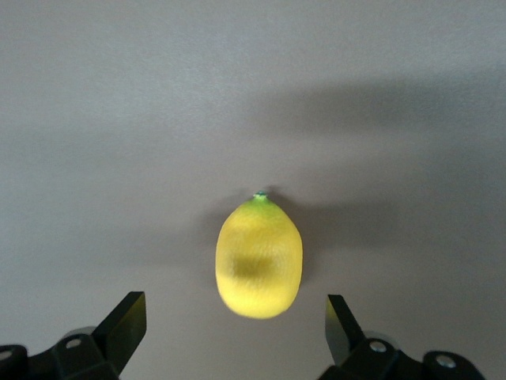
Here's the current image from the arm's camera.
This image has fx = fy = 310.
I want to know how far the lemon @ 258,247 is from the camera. 19.1 cm
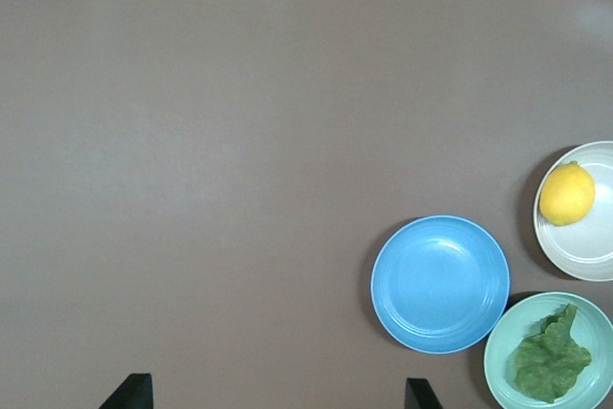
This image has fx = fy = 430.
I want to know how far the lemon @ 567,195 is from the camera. 56.8 cm
